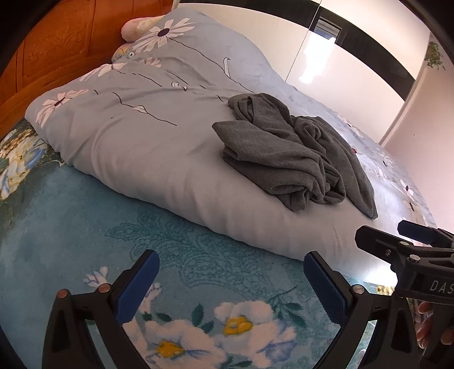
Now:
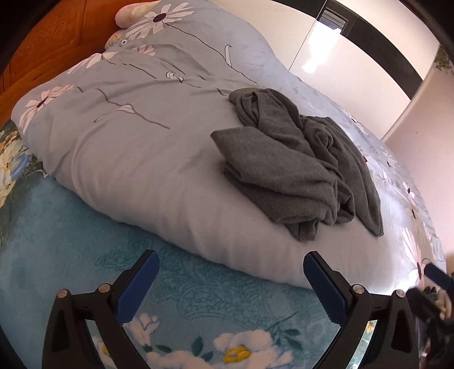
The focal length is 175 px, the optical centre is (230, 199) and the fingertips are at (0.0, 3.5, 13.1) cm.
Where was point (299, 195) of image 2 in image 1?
[286, 168]
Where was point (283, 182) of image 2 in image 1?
[272, 157]
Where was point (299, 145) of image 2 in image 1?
[289, 136]
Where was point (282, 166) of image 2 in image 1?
[271, 147]
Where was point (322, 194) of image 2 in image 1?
[307, 166]
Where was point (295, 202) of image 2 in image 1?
[284, 173]
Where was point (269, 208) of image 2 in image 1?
[262, 180]
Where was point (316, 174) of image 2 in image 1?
[301, 152]
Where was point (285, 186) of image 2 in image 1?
[274, 161]
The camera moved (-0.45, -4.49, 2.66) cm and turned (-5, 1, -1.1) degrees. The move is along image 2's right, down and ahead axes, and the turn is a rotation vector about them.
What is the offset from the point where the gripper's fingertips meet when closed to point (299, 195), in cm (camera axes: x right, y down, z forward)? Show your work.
In image 1: (286, 168)
Lens distortion: small
Corrected for the turn = (286, 168) rotated by (5, -1, 1.1) degrees = (284, 153)
Disparity in y = 153 - 195 = -42 px
Pixels from centre = 153 - 199 = -46 px
Depth = (focal length * move down - pixels from centre * move ahead) / disparity = (175 * (-4.49) - (-46) * 2.66) / (-42) = (-785.75 - (-122.36)) / (-42) = -663.39 / (-42) = 15.8 cm
Right of the camera: about 6.6 cm
Down from the camera: about -0.4 cm
From the fingertips = (right, down, depth) - fingertips = (6.6, -0.4, 15.8) - (0.0, 3.5, 13.1) = (6.6, -3.9, 2.7) cm
Between the fingers? no
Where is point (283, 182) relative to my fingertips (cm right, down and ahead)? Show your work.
In image 1: (272, 157)
Lens distortion: small
Corrected for the turn = (272, 157) rotated by (5, -1, 1.1) degrees = (271, 141)
Disparity in y = 141 - 182 = -41 px
Pixels from centre = 141 - 199 = -58 px
Depth = (focal length * move down - pixels from centre * move ahead) / disparity = (175 * (-4.49) - (-58) * 2.66) / (-41) = (-785.75 - (-154.28)) / (-41) = -631.47 / (-41) = 15.4 cm
Right of the camera: about 4.9 cm
Down from the camera: about -1.6 cm
From the fingertips = (right, down, depth) - fingertips = (4.9, -1.6, 15.4) - (0.0, 3.5, 13.1) = (4.9, -5.1, 2.3) cm
Between the fingers? no
